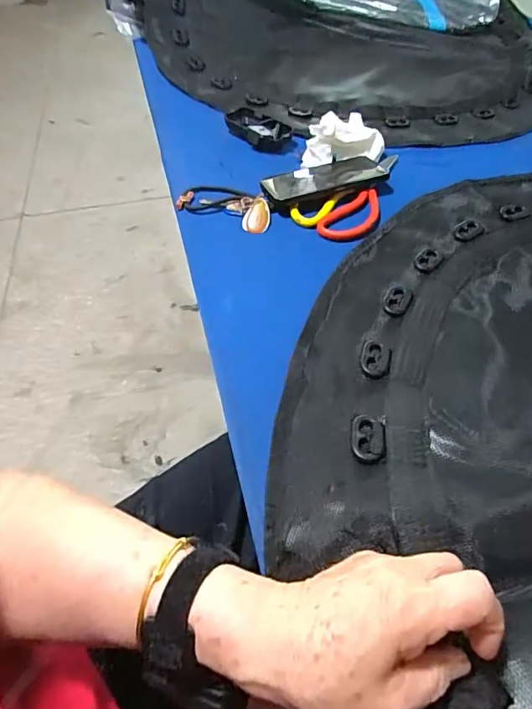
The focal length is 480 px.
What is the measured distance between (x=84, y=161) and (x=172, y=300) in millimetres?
899

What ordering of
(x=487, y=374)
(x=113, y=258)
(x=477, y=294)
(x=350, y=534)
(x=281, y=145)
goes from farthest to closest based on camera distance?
(x=113, y=258) > (x=281, y=145) > (x=477, y=294) > (x=487, y=374) > (x=350, y=534)

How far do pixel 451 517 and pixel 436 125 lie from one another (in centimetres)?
62.4

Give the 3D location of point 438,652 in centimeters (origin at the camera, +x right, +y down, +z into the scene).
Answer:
(10.2, 16.6, 31.4)

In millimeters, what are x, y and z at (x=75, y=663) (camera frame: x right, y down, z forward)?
(-135, 215, 421)

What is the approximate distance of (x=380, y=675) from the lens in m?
0.286

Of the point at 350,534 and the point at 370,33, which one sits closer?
the point at 350,534

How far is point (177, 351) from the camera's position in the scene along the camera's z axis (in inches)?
52.33

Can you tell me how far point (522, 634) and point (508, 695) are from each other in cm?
3.3

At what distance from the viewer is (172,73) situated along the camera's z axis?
77.0 centimetres

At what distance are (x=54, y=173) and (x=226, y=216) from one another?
1558 millimetres

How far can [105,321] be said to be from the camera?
1.417 m

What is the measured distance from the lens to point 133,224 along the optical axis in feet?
5.346

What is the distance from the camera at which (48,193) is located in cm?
176.7

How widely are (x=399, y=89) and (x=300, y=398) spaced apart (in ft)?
2.256

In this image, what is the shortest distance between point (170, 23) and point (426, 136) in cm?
55.4

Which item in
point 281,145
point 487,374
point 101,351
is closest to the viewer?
point 487,374

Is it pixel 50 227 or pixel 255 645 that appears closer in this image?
pixel 255 645

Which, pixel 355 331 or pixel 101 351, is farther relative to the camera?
pixel 101 351

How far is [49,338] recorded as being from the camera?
1.401 metres

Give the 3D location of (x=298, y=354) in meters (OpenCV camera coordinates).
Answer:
(0.031, -0.005, 0.455)

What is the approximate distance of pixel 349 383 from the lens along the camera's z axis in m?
0.441

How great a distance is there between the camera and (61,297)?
148.0cm
